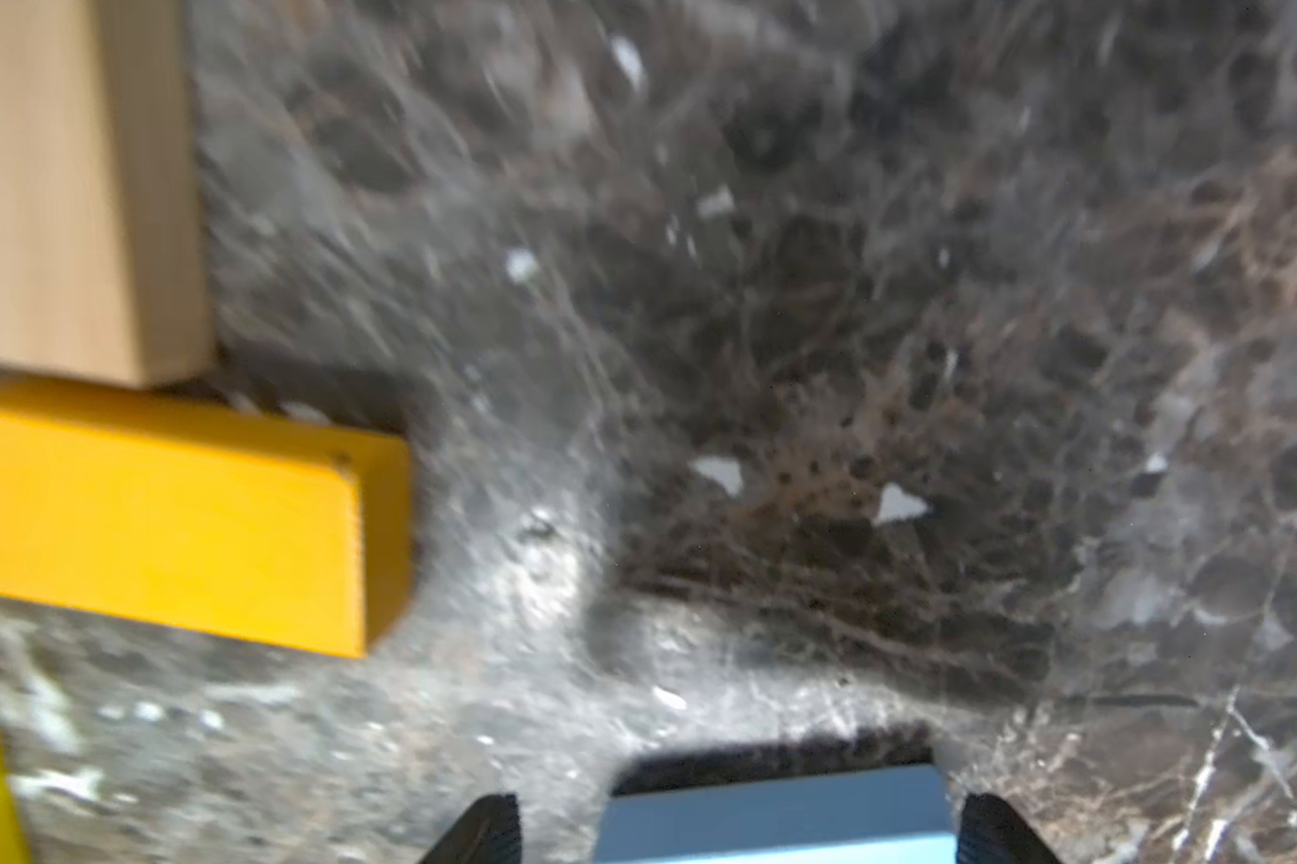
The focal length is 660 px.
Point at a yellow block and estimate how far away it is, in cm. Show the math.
Position in the image: (123, 503)
Edge pixels: (142, 619), (179, 400)
Span in pixels = sqrt((179 - 142)**2 + (619 - 400)**2) = 222 px
True span ~ 3.1 cm
Depth = focal length * true span / span in pixels = 660 * 3.1 / 222 = 9.2 cm
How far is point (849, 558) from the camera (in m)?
0.11
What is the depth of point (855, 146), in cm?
8.8
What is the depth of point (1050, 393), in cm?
9.7
